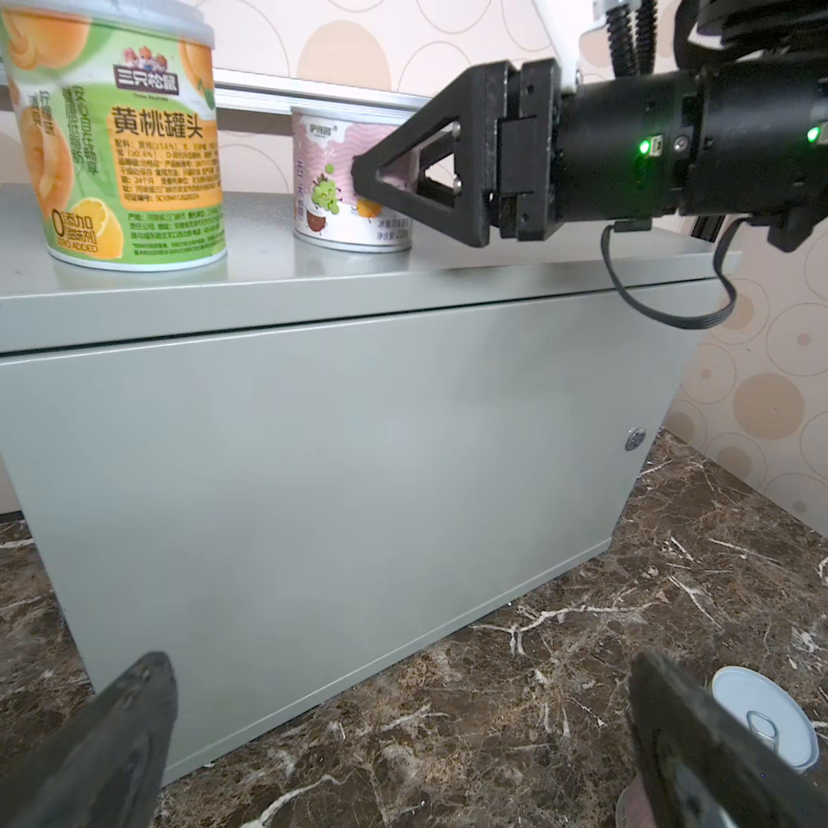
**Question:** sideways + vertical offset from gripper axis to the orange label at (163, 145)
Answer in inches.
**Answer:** 3.5 inches to the left, then 3.7 inches up

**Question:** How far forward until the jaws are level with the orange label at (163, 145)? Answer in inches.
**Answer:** roughly 5.6 inches

